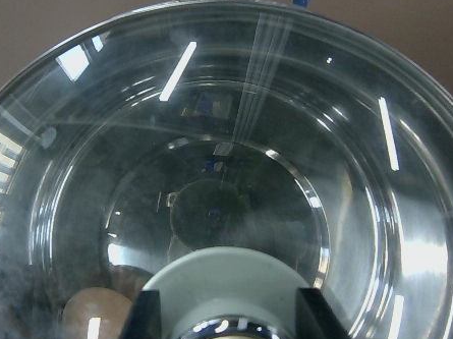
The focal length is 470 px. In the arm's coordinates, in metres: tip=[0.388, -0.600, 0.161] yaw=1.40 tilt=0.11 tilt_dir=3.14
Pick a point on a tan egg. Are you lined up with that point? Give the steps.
Tan egg: pixel (97, 312)
Going straight down, the gripper lands at: (226, 315)
Offset right in the picture ≈ -0.064 m
Offset up in the picture ≈ -0.029 m
Picture right, in the arm's axes = (cos(yaw), sin(yaw)) = (cos(1.40), sin(1.40)) = (0.170, 0.985)
Picture up, in the arm's axes = (-sin(yaw), cos(yaw)) = (-0.985, 0.170)
Move = offset right * picture right + offset up * picture up = -0.064 * (0.170, 0.985) + (-0.029) * (-0.985, 0.170) = (0.018, -0.068) m
Goal = tip + move = (0.388, -0.600) + (0.018, -0.068) = (0.406, -0.668) m
Distance to move = sqrt(0.018^2 + (-0.068)^2) = 0.070 m
Lined up (within 0.02 m)? 0.070 >= 0.02, so no
